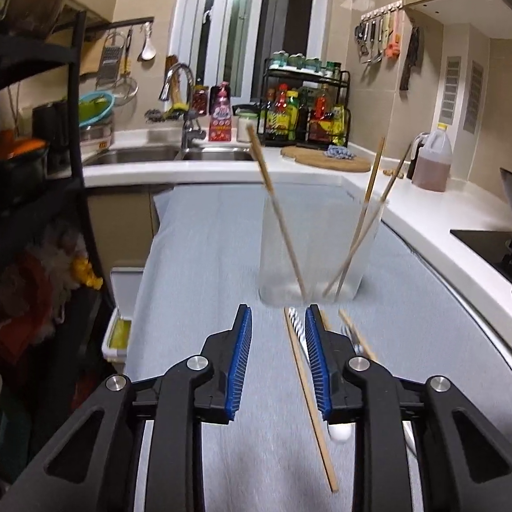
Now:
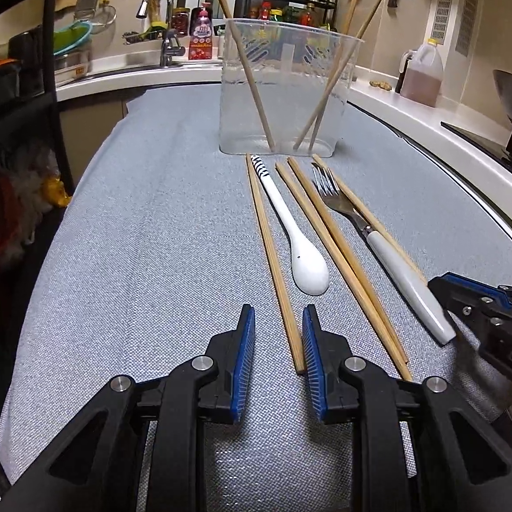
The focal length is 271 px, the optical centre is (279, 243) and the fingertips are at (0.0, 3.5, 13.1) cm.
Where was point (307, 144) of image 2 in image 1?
[334, 291]
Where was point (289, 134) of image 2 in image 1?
[318, 273]
